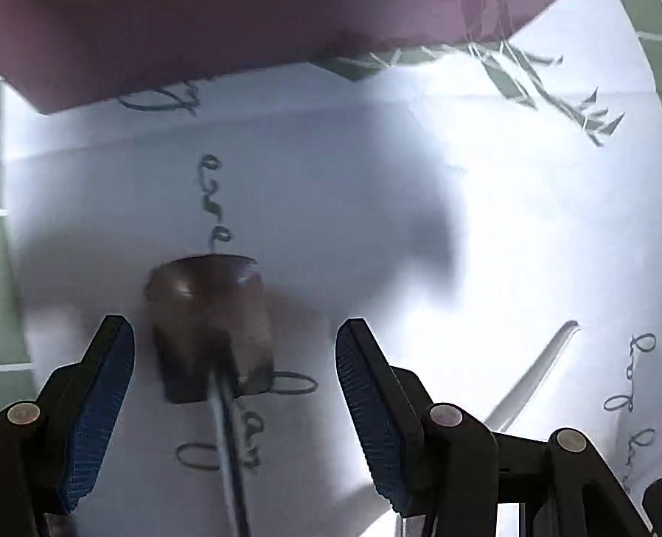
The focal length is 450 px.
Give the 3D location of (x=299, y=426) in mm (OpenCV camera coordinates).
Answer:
(-8, 49, 136)

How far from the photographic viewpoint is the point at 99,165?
0.386ft

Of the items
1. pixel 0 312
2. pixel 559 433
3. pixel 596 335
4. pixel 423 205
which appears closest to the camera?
pixel 559 433

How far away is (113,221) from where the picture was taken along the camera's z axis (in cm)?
11.9

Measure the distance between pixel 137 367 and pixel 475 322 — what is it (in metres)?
0.110

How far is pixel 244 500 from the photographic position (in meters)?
0.131

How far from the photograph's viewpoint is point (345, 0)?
0.098 metres

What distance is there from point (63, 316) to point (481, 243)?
136mm

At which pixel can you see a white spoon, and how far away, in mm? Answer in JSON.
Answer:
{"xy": [517, 401], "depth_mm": 158}

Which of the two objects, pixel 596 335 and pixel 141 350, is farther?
pixel 596 335

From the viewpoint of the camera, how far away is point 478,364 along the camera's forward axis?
0.152 meters

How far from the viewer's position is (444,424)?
0.269 ft

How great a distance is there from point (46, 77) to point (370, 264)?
0.108 meters

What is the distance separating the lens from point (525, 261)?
6.23 inches

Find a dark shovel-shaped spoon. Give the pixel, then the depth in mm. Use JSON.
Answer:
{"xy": [212, 334], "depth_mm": 128}

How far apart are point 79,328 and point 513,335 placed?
0.475 feet

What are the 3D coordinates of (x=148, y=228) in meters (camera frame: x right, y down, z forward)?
(-0.052, -0.011, 0.122)

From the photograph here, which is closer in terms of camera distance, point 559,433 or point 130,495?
point 559,433

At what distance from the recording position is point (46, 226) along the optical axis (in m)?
0.113
